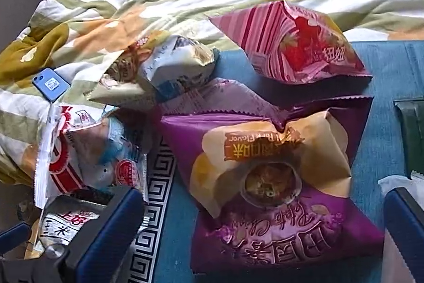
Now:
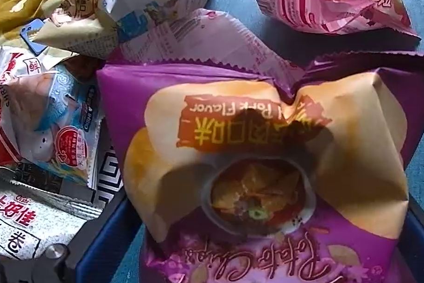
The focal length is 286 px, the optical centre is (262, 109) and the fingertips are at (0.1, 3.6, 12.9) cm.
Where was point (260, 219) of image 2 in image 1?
[272, 196]
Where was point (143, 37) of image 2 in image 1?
[179, 99]
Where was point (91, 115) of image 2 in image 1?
[138, 150]
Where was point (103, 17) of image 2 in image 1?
[143, 83]
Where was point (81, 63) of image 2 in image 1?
[126, 114]
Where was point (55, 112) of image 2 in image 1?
[114, 149]
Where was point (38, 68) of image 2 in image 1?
[87, 118]
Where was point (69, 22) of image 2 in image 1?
[117, 85]
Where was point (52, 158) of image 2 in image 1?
[112, 183]
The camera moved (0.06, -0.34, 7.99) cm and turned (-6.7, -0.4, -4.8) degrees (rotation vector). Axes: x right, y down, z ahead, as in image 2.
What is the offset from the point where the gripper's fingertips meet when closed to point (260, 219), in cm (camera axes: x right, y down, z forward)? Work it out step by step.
Match in image 1: (272, 196)
Lens distortion: small
Corrected for the turn = (272, 196) rotated by (6.7, 0.4, 4.8) degrees = (268, 161)
Parallax in y = 161 − 219 = -58 px
Pixels from centre = 161 − 109 = 52 px
Depth = (focal length × move down − pixels from centre × move ahead) ÷ parallax = (286 × (-0.34) − 52 × 7.99) ÷ (-58) = (-97.24 − 415.48) ÷ (-58) = -512.72 ÷ (-58) = 8.8 cm
Right of the camera ≈ -0.1 cm
Down from the camera ≈ 3.6 cm
Offset = (right, down, depth) − fingertips = (-0.1, 3.6, 8.8) − (0.1, 3.6, 12.9) = (-0.2, 0.0, -4.1) cm
If I closed now, would that point be between the fingertips? maybe
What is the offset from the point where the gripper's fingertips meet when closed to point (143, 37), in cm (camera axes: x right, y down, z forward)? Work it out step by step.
Match in image 1: (179, 99)
Lens distortion: too large to triangulate
Depth ≈ 14.5 cm
Right of the camera ≈ -6.6 cm
Down from the camera ≈ -4.0 cm
Offset = (right, down, depth) − fingertips = (-6.6, -4.0, 14.5) − (0.1, 3.6, 12.9) = (-6.7, -7.6, 1.6) cm
If I closed now, would that point be between the fingertips? no
